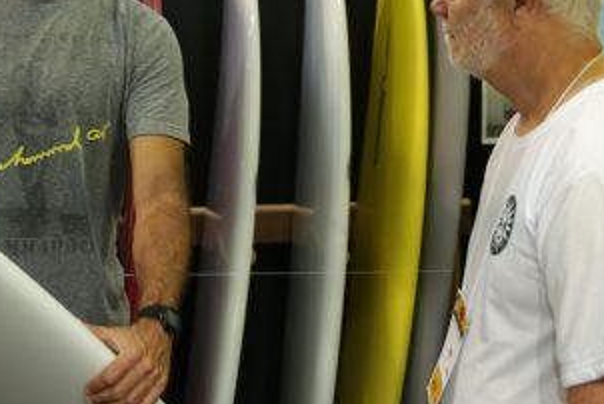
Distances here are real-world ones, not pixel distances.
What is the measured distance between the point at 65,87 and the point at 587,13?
642 mm

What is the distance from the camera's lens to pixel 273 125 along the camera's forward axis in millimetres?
2017

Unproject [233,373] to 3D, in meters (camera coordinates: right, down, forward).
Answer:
(-0.10, 0.25, 1.62)

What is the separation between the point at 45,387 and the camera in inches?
44.9

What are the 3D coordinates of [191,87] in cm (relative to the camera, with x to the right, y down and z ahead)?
(-20, -21, 196)

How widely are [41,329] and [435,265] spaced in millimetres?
800

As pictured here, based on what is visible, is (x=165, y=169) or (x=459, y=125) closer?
(x=165, y=169)

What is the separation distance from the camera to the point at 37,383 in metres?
1.14

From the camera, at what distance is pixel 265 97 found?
2008mm

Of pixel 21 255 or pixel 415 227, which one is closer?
pixel 21 255

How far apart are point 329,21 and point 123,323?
1.96ft

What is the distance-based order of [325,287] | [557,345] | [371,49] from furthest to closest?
[371,49] > [325,287] > [557,345]

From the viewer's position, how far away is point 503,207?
3.21 feet

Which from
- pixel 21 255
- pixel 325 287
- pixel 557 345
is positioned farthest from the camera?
pixel 325 287

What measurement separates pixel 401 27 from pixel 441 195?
285mm

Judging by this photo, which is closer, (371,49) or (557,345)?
(557,345)

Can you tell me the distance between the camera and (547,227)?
882mm

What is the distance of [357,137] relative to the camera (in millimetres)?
2056

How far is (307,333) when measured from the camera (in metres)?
1.65

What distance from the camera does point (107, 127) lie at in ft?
4.33

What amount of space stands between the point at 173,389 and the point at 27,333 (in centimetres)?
45

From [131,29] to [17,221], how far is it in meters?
0.27

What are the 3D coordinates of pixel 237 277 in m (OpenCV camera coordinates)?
(-0.09, 0.11, 1.57)
